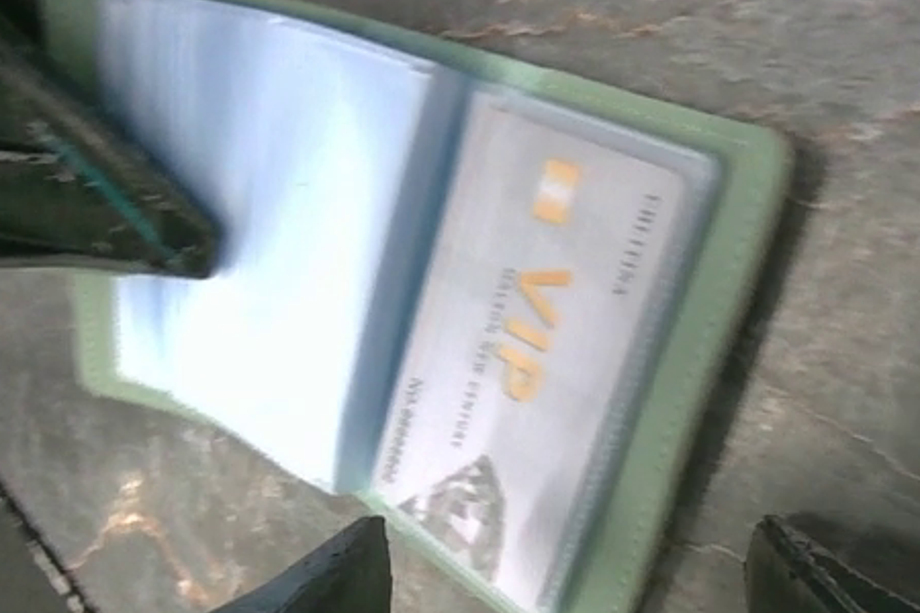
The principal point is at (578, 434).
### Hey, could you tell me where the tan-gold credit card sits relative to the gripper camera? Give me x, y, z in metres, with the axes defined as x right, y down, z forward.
(0.000, -0.042, 0.158)

